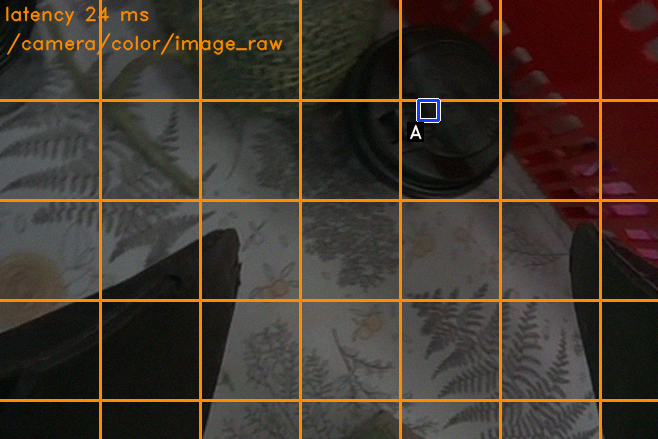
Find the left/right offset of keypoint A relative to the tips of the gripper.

Right 1.0 centimetres.

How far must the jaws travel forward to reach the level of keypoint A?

~14.5 centimetres.

